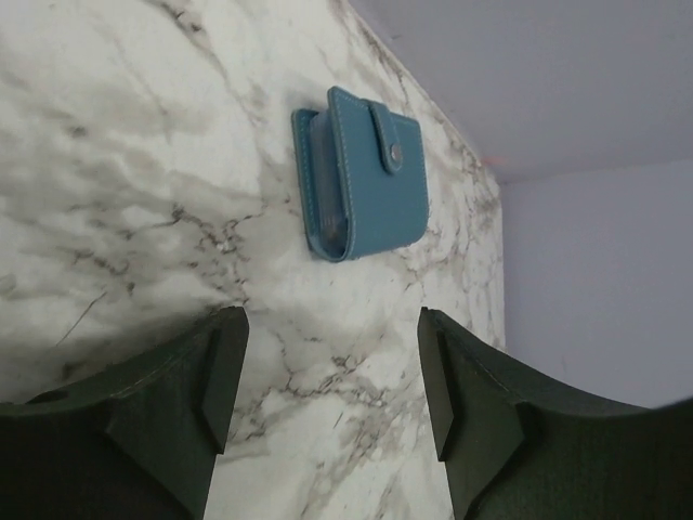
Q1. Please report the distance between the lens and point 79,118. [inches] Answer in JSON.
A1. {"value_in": 4.4}

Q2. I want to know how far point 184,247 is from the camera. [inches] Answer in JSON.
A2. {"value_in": 5.5}

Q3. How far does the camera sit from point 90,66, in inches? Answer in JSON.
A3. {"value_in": 4.5}

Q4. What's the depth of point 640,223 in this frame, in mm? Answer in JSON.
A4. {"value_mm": 539}

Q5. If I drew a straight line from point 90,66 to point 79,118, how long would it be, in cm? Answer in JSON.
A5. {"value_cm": 1.6}

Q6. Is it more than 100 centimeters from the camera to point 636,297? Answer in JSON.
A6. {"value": false}

